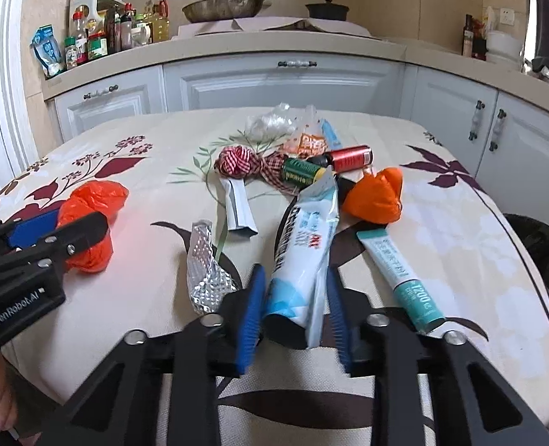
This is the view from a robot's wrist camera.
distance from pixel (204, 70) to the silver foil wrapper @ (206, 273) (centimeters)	68.3
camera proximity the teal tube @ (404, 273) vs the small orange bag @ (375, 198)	teal tube
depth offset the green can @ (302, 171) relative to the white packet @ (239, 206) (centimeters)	3.1
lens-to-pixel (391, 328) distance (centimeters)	7.1
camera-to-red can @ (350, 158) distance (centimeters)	24.5
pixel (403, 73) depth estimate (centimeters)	72.7
